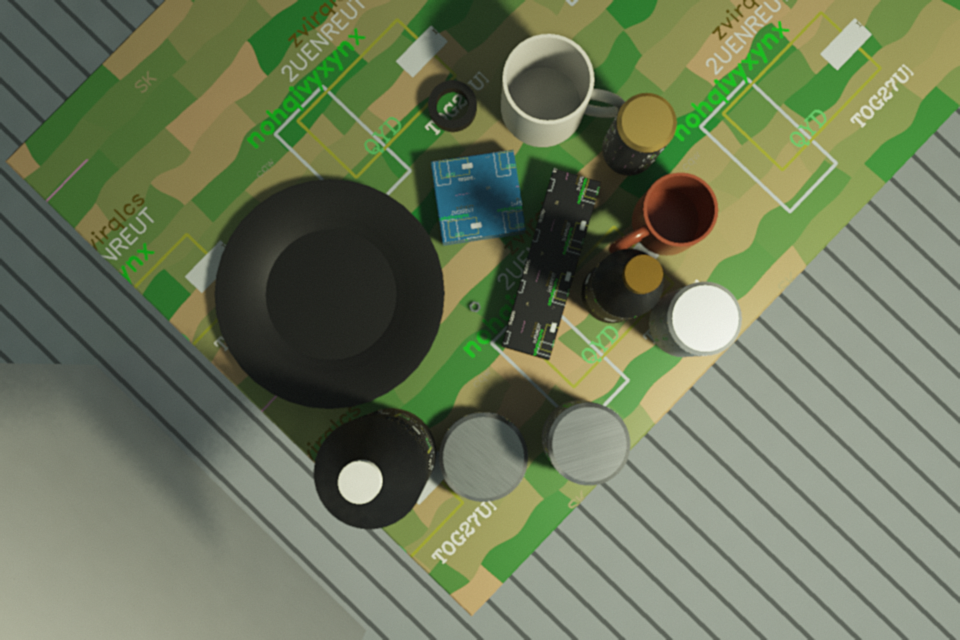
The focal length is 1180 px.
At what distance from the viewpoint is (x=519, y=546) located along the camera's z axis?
1157 mm

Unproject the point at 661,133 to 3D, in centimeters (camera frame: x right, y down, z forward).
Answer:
(16.0, -16.4, 104.0)

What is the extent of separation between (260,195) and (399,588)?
1.073 metres

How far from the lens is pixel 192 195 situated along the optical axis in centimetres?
117.2

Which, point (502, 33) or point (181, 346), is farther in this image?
point (181, 346)

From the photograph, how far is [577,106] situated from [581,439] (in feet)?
1.114

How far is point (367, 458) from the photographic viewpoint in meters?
0.875

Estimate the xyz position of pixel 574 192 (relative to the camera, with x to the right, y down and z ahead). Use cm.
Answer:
(9.1, -12.2, 113.4)

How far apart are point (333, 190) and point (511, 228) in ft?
0.588

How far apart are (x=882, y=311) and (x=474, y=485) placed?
1.209 m

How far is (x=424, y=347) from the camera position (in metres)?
1.152

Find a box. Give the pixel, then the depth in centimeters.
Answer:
(551, 264), 113.1 centimeters

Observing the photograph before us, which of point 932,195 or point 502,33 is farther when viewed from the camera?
point 932,195

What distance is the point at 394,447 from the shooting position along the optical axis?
90.4 centimetres

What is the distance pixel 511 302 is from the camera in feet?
3.830

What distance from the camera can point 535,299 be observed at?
1129mm

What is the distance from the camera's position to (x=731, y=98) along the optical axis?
3.859ft

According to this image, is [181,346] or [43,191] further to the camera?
[181,346]
